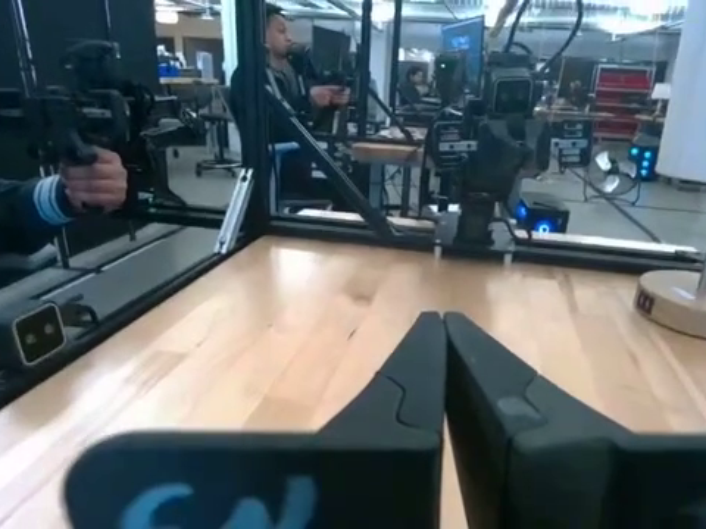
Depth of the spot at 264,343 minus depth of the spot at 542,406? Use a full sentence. Measured from the camera, the spot at 264,343 sits behind the spot at 542,406 by 41.0 cm.
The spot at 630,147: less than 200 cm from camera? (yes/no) no
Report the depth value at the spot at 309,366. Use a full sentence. Relative to the camera, the spot at 309,366 sits at a depth of 43.6 cm.
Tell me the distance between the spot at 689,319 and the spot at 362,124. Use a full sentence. The distance of the spot at 689,319 from the spot at 362,124 is about 166.9 cm.
